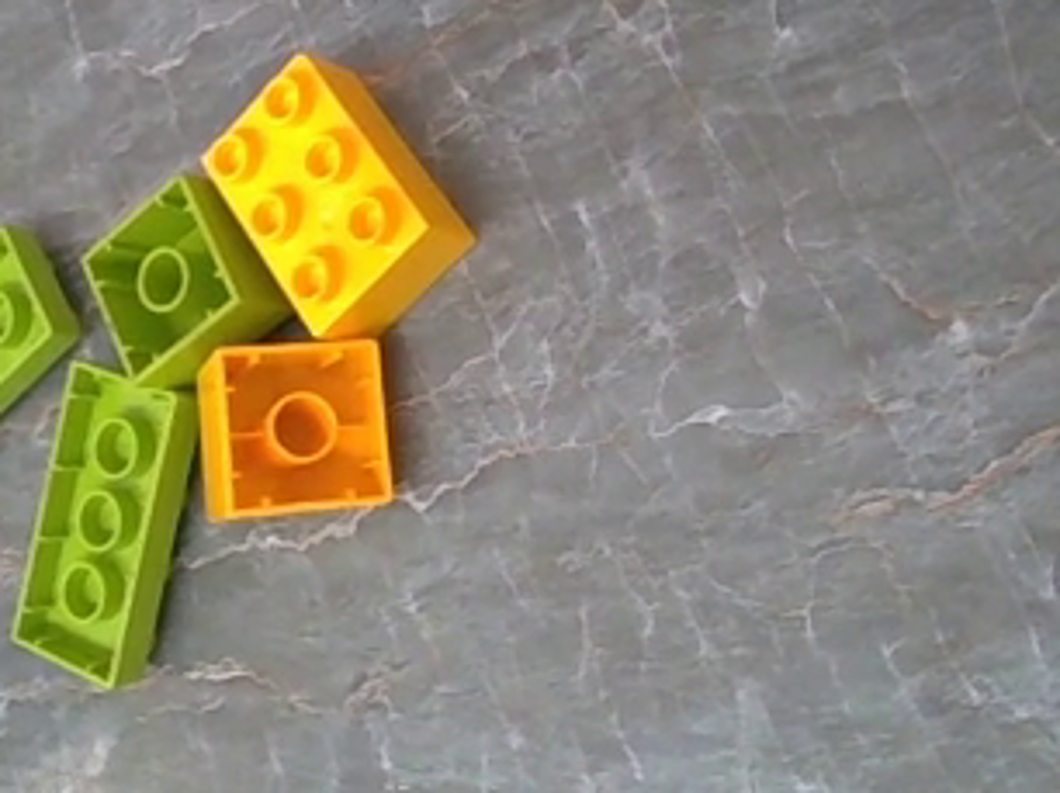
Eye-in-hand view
Question: If the orange lego near <330, 195> should be pushed toward the green lego near <1, 323>, do the fingers go on its left or right side in the camera image?
Answer: right

Question: Looking at a see-through print of this image from behind, is the green lego near <1, 323> to the right or left of the orange lego near <330, 195>?
Answer: right

